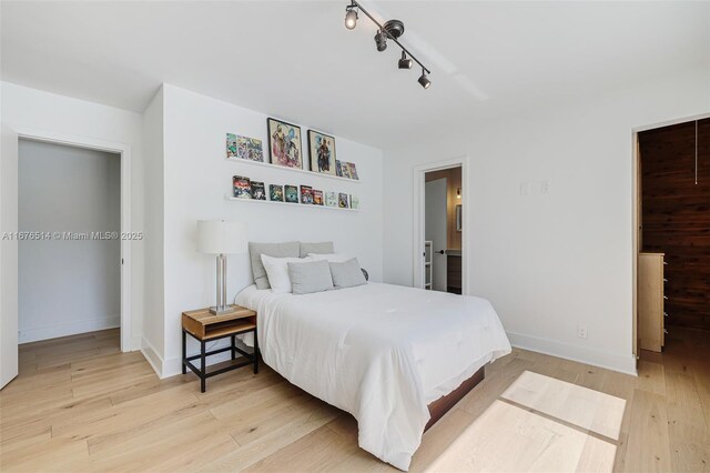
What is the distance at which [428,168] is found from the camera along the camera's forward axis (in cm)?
424

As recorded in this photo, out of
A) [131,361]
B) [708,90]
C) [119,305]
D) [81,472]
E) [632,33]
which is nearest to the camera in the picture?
[81,472]

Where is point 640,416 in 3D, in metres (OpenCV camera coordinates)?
(1.88, 1.19, 2.08)

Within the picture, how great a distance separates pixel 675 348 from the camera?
131 inches

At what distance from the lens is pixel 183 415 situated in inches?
83.7

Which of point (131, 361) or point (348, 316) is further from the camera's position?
point (131, 361)

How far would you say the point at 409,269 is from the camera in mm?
4492

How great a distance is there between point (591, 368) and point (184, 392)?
3.50 m

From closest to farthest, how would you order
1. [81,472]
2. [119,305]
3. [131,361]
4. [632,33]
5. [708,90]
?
[81,472], [632,33], [708,90], [131,361], [119,305]

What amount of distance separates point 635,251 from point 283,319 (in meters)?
3.11

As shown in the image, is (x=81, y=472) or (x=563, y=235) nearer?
(x=81, y=472)

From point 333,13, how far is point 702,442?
331 centimetres

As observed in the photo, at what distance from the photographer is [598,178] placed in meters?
2.94

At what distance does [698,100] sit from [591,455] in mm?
2785

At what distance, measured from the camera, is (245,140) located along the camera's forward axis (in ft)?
10.7

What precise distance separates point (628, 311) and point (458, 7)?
113 inches

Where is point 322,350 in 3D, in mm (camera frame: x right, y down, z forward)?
(-213, 741, 2055)

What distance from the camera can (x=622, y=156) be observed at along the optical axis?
9.25 ft

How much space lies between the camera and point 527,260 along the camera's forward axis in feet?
11.1

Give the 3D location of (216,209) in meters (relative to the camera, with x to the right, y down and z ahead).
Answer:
(-1.34, -0.26, 3.06)

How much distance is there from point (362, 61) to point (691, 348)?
172 inches

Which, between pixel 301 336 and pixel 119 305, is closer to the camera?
pixel 301 336

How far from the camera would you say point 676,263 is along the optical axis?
13.2ft
